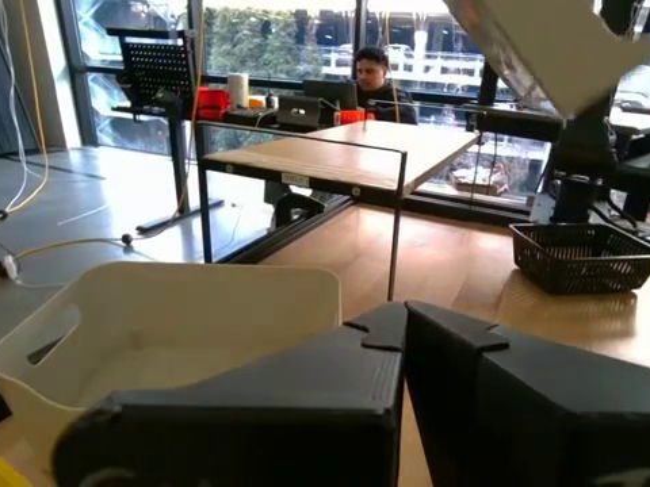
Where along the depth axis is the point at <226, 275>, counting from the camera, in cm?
40.2 centimeters
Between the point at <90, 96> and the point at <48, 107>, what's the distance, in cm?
39.9 centimeters
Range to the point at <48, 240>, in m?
3.045 meters
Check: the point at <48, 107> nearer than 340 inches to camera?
Yes
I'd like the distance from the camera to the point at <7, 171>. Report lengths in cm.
431.2 centimeters
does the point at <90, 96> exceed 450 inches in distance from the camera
No
